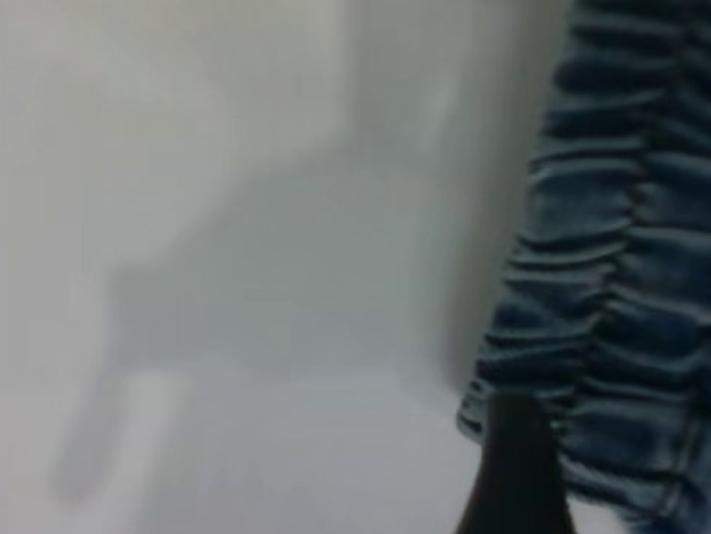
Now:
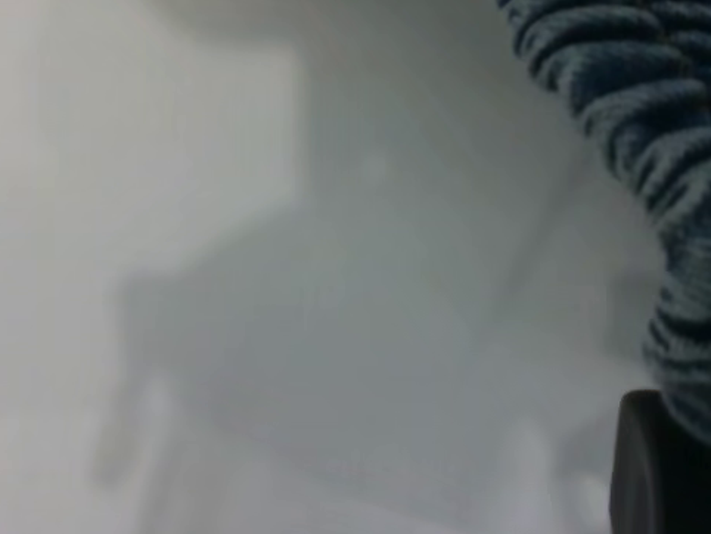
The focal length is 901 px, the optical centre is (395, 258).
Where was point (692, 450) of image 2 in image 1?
on the gripper
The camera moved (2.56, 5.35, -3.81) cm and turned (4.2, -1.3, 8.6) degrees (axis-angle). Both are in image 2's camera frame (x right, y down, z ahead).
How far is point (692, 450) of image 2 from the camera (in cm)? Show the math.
Same point in image 1: it moves with the camera, so can't triangulate
Estimated depth ≈ 10.9 cm
